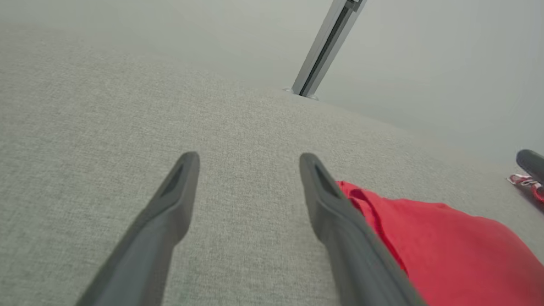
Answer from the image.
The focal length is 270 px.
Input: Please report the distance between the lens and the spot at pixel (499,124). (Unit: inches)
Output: 33.7 inches
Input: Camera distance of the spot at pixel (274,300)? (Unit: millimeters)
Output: 169 millimeters
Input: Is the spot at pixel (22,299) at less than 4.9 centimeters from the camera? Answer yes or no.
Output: No
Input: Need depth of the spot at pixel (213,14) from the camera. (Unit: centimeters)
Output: 58.1 centimeters
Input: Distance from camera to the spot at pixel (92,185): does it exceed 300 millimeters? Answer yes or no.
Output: No
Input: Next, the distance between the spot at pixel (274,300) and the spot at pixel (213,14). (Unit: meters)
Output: 0.589 meters
